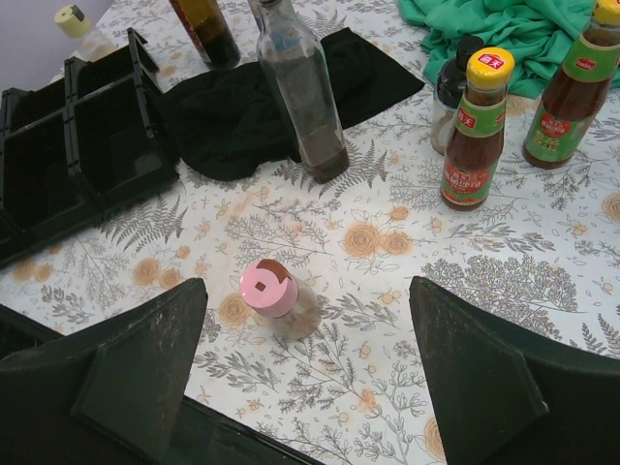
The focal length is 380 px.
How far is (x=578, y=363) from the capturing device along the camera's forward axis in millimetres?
64

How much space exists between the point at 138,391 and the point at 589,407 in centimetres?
9.0

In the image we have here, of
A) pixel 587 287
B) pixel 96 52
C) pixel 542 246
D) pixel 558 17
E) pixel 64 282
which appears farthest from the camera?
pixel 96 52

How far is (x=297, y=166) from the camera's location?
525mm

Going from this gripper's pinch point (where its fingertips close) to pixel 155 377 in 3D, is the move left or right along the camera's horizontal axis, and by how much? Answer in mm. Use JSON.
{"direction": "left", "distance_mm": 40}

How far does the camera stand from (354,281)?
0.435m

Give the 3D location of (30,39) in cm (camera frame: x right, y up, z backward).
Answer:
(-56.7, 40.0, -76.3)

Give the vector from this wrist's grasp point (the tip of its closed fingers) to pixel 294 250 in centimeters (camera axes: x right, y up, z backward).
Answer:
(-1.8, 0.2, -32.0)

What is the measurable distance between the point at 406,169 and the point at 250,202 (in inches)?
8.26

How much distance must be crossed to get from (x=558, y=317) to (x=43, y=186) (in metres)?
0.738

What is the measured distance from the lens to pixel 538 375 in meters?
0.064

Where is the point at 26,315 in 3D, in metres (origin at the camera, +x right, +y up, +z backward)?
(-0.397, -0.110, -0.526)

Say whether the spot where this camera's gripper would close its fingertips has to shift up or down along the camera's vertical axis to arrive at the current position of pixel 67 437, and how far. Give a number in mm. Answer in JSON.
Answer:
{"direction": "down", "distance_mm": 17}

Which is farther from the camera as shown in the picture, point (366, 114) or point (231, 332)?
point (366, 114)

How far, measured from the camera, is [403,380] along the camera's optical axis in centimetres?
37.8

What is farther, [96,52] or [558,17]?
[96,52]

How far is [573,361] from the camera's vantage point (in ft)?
0.218

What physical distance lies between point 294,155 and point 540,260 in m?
0.321

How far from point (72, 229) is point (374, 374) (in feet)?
1.527

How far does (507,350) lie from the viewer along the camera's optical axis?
0.076 m

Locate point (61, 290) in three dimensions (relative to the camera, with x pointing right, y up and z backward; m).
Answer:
(-0.350, -0.075, -0.529)

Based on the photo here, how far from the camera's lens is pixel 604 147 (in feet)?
1.416

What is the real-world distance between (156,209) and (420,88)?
415mm

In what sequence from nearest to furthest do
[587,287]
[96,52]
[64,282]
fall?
[587,287]
[64,282]
[96,52]

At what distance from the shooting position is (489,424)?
0.269ft

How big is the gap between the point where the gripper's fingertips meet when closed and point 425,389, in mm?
280

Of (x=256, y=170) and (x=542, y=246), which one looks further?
(x=256, y=170)
